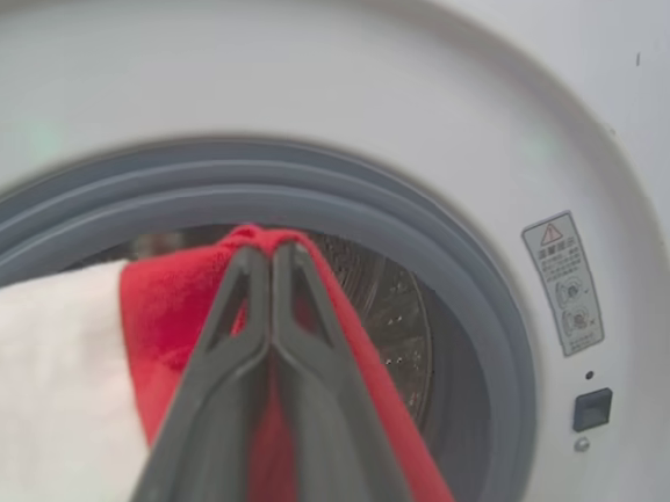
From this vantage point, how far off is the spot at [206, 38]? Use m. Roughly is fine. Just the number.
0.20
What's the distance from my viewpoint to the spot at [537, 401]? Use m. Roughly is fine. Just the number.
0.32
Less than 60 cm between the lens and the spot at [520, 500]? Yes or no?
yes
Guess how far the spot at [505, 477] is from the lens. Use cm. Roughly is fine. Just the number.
33
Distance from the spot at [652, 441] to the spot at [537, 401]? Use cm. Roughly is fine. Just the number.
8
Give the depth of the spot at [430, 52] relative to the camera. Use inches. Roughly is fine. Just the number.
9
